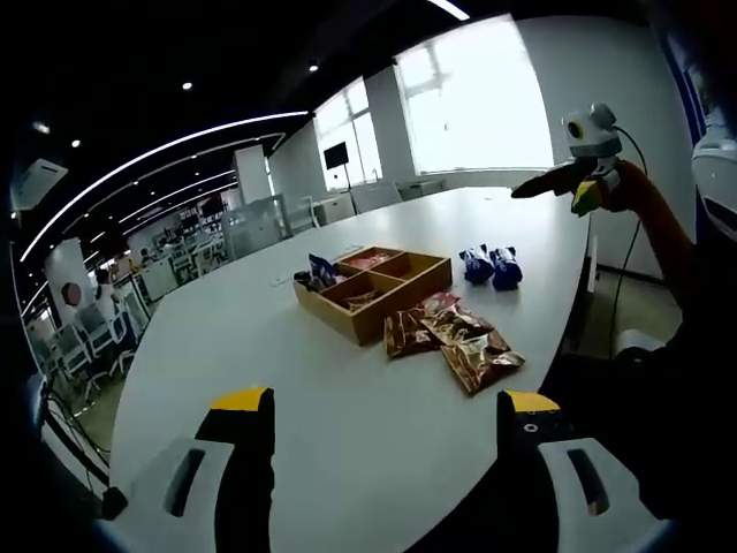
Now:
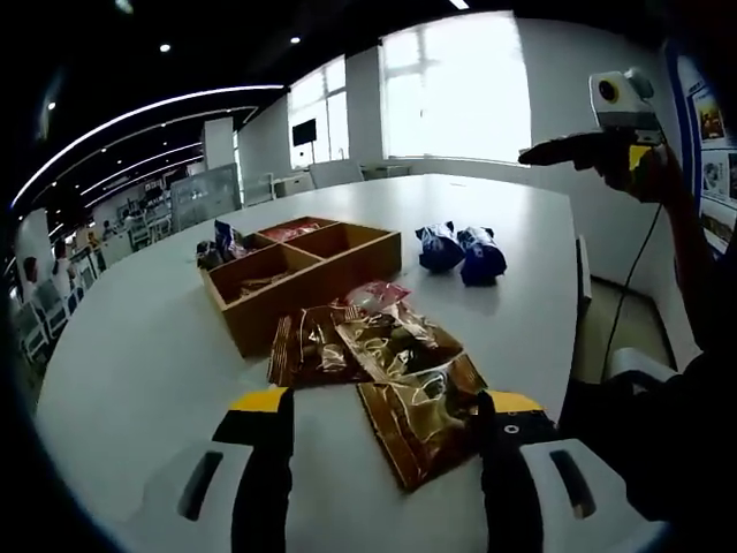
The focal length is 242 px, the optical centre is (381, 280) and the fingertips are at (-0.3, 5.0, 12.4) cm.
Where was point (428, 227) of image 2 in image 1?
[468, 250]
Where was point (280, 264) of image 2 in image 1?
[368, 285]
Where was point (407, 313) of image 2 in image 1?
[461, 310]
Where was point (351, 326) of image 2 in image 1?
[430, 319]
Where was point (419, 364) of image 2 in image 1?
[471, 335]
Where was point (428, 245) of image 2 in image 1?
[470, 265]
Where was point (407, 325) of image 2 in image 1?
[462, 316]
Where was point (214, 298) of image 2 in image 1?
[335, 310]
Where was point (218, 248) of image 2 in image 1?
[318, 276]
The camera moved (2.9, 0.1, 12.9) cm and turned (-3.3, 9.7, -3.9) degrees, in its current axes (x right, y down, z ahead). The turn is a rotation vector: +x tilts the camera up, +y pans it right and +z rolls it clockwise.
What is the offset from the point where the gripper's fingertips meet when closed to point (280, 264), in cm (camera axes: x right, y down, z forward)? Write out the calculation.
In image 1: (368, 285)
Lens distortion: too large to triangulate
Depth ≈ 27.1 cm
Right of the camera ≈ -12.2 cm
Down from the camera ≈ -1.9 cm
Offset = (right, down, depth) - fingertips = (-12.2, -1.9, 27.1) - (-0.3, 5.0, 12.4) = (-11.9, -6.9, 14.7) cm
Would the fingertips close on that exact spot? no
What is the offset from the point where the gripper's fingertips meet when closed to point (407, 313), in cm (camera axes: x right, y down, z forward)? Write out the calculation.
In image 1: (461, 310)
Lens distortion: too large to triangulate
Depth ≈ 18.4 cm
Right of the camera = (x - centre x) · depth / focal length = (407 - 381) · 18.4 / 242 = 2.0 cm
Down from the camera = (y - centre y) · depth / focal length = (313 - 280) · 18.4 / 242 = 2.5 cm
Offset = (right, down, depth) - fingertips = (2.0, 2.5, 18.4) - (-0.3, 5.0, 12.4) = (2.3, -2.5, 6.0) cm
Would the fingertips close on that exact spot? no
